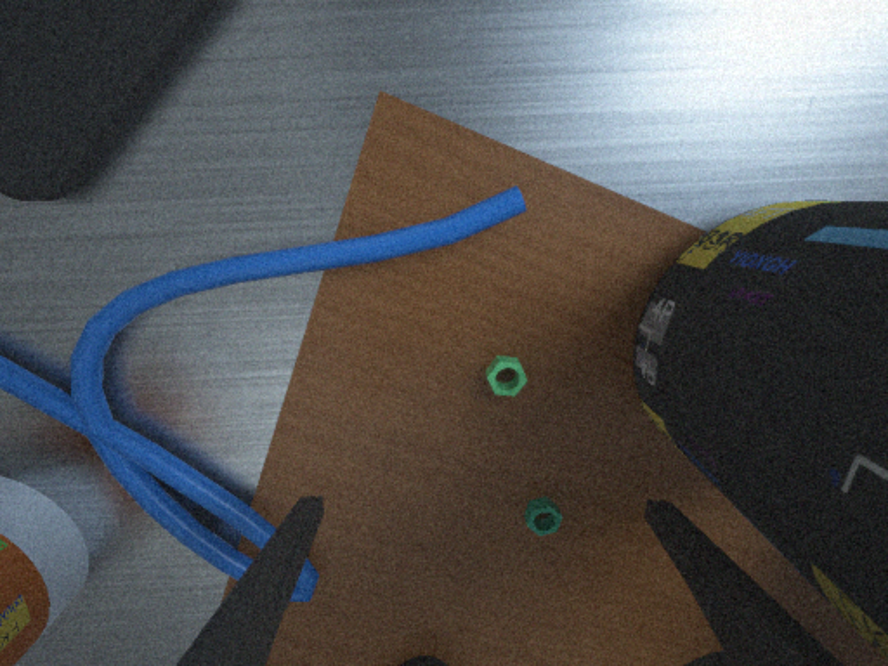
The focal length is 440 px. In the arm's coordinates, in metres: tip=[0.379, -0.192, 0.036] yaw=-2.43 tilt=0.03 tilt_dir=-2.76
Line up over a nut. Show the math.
Nut: at (509, 385)
Going straight down, the gripper lands at: (473, 440)
Offset right in the image ~ 0.009 m
Offset up in the image ~ 0.018 m
Image right, in the arm's axes = (cos(yaw), sin(yaw)) = (cos(-2.43), sin(-2.43)) = (-0.757, -0.653)
Image up, in the arm's axes = (-sin(yaw), cos(yaw)) = (0.653, -0.757)
Move = offset right * image right + offset up * image up = 0.009 * (-0.757, -0.653) + 0.018 * (0.653, -0.757) = (0.005, -0.020) m
Goal = tip + move = (0.379, -0.192) + (0.005, -0.020) = (0.384, -0.212) m
Distance to move = sqrt(0.005**2 + (-0.020)**2) = 0.021 m
Lined up to begin with (within 0.02 m)? 0.021 >= 0.02, so no
